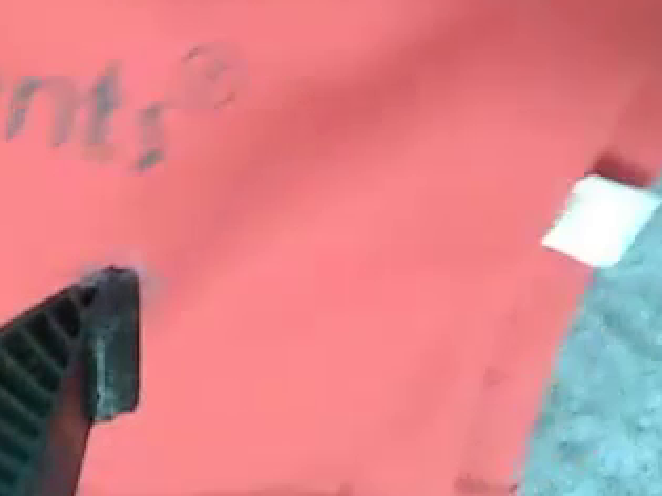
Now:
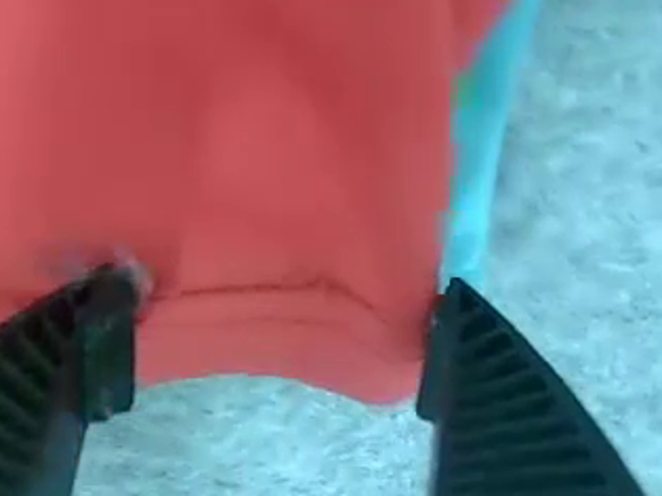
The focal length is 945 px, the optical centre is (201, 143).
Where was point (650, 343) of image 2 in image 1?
out of view
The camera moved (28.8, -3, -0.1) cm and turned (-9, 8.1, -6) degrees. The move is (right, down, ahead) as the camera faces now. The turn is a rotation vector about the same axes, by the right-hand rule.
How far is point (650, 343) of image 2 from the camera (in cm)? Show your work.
Match in image 1: out of view, so can't triangulate
Estimated depth: about 18.2 cm
